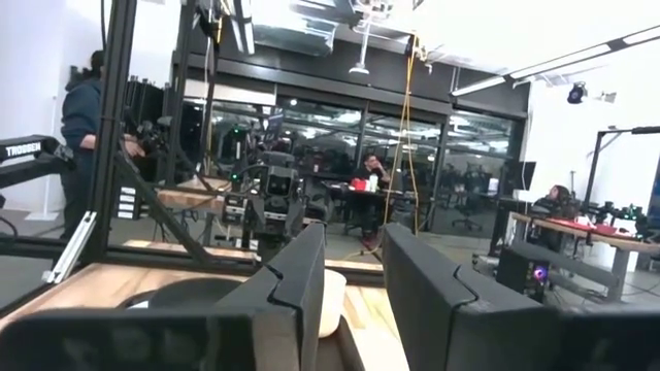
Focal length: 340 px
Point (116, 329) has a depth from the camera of 0.036 m.
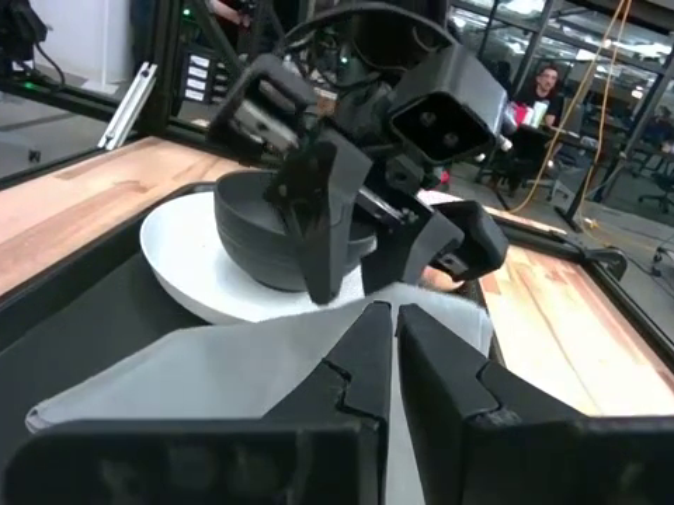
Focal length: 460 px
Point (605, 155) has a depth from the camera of 4.363 m.
